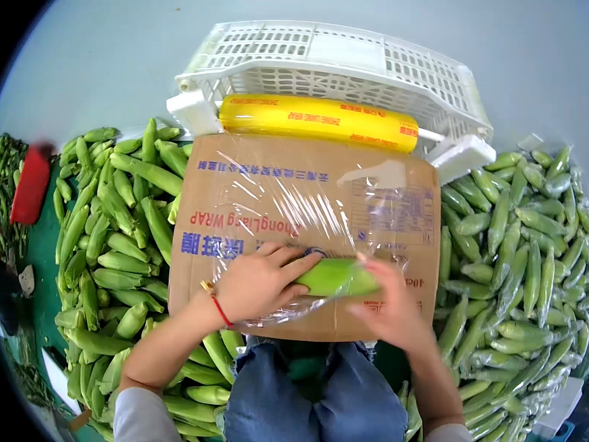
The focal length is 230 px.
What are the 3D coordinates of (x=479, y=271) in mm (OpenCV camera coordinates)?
(529, 150, 486)

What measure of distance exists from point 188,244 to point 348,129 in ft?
1.183

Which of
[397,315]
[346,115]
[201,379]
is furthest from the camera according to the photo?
[201,379]

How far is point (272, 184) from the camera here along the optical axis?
1.245 feet

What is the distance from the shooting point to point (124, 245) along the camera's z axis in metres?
0.560

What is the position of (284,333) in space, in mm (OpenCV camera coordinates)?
(-22, 186, 345)

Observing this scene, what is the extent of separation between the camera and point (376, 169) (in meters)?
0.382

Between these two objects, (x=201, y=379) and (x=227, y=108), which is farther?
(x=201, y=379)

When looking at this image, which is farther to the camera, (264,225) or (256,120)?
(256,120)

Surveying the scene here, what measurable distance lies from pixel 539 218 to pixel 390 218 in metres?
0.619

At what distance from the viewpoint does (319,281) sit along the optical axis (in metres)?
0.313

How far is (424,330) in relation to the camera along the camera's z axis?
0.241 m

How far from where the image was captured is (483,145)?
10.36 inches

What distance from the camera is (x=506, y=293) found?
0.399 m

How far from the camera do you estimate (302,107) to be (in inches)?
16.04

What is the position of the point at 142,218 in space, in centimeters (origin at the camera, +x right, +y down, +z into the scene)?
(-44.9, -0.8, 55.5)

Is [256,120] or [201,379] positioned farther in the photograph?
[201,379]

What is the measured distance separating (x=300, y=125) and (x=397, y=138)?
199 mm

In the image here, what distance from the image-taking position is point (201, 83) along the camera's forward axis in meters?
0.328

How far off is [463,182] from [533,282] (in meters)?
0.418

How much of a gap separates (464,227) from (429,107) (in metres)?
0.339

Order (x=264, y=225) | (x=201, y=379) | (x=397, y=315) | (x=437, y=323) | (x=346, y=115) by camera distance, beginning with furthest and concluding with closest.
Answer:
(x=437, y=323) → (x=201, y=379) → (x=346, y=115) → (x=264, y=225) → (x=397, y=315)

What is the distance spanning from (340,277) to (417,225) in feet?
0.609
